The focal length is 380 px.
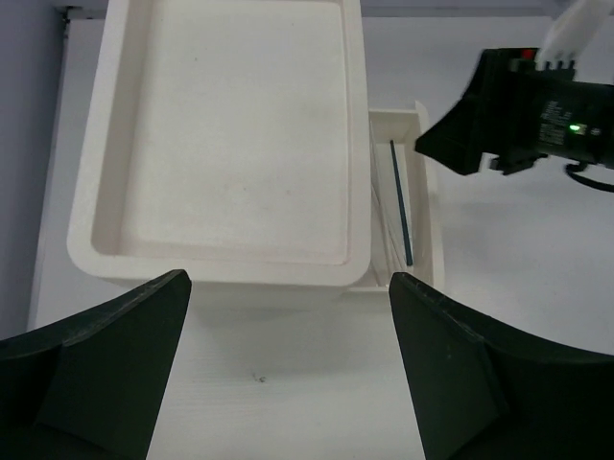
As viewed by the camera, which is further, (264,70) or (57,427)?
(264,70)

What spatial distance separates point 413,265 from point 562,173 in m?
0.285

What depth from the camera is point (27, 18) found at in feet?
1.833

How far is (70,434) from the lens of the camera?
0.076 m

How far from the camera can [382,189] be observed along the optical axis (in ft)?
1.782

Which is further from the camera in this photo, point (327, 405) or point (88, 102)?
point (88, 102)

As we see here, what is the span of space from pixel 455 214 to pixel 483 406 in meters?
0.506

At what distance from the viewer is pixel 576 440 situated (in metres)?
0.053

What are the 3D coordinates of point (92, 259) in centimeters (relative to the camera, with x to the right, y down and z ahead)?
(-13.0, 1.4, 23.0)

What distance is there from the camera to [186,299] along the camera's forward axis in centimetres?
14.9

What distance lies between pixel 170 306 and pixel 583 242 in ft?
1.999

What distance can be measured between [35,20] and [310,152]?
1.898 ft

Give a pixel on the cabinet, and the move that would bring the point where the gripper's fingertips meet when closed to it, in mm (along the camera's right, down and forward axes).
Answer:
(216, 271), offset (-50, 6, 89)

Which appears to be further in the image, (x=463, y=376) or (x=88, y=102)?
(x=88, y=102)

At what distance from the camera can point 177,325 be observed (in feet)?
0.454

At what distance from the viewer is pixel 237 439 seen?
0.448m

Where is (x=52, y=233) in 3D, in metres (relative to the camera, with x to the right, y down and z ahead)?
(-0.341, -0.004, 0.504)

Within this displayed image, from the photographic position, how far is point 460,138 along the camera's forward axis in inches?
12.68
